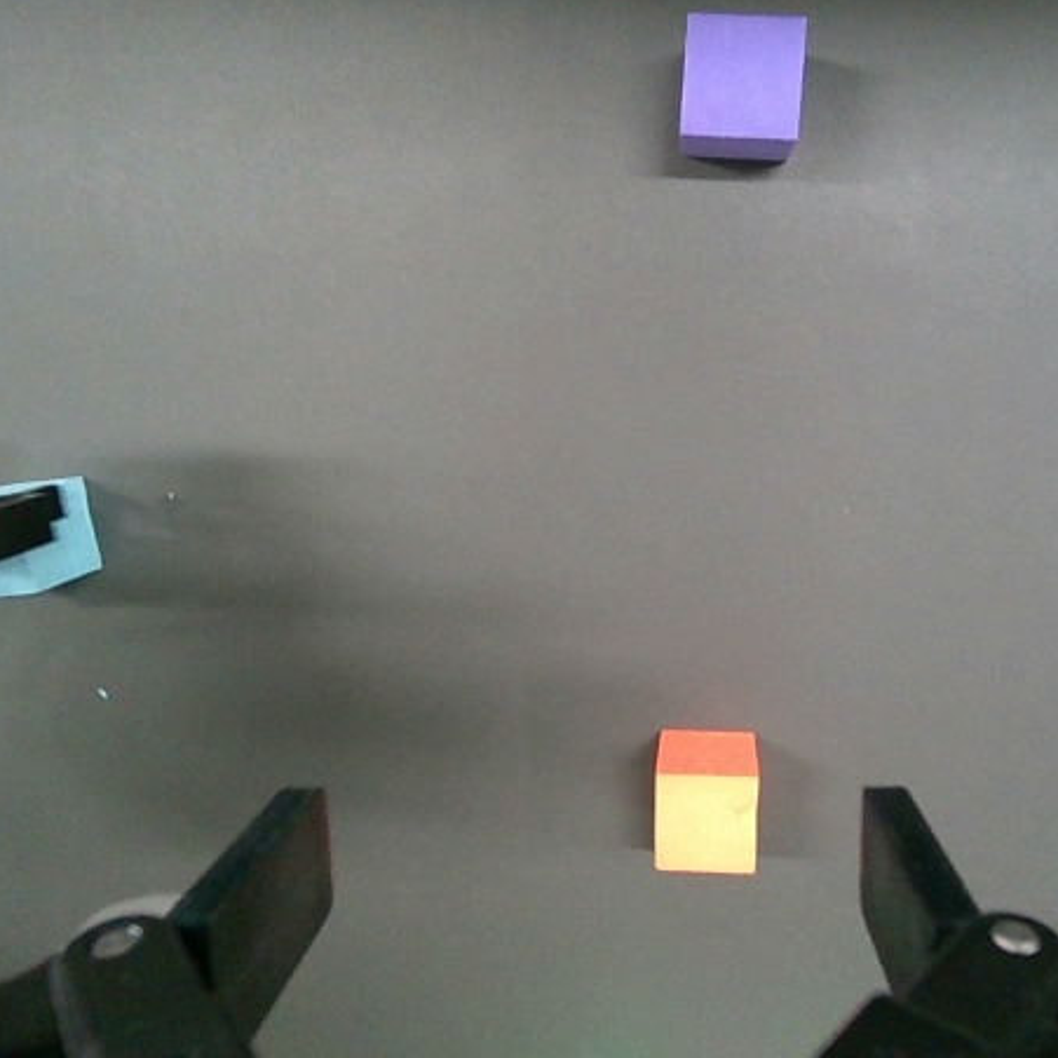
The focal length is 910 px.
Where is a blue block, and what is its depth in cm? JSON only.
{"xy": [73, 547], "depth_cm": 57.5}
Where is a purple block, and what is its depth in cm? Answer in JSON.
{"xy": [740, 85], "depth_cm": 46.2}
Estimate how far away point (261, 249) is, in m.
0.551
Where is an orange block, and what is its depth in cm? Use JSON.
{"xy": [709, 801], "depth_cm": 52.8}
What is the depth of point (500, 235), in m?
0.539
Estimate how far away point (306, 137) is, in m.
0.537
